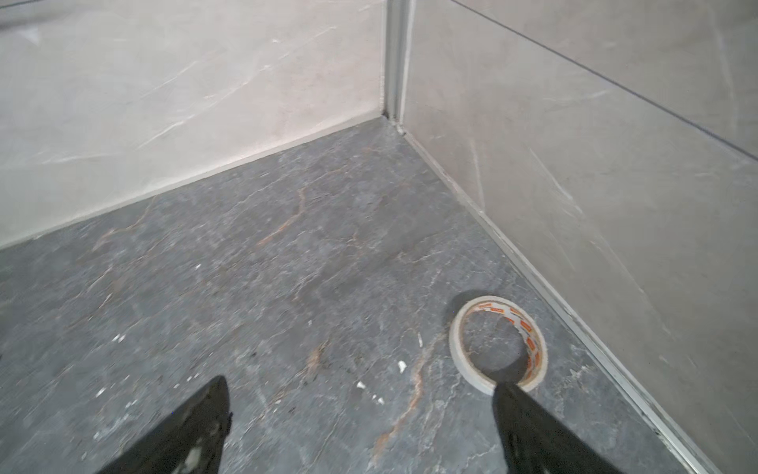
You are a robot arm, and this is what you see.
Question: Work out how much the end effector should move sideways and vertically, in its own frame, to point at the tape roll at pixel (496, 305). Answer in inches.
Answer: right: 6.0 in / down: 4.3 in

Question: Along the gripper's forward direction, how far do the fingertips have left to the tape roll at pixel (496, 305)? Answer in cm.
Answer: 17.0 cm

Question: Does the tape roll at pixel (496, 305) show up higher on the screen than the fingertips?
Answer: yes

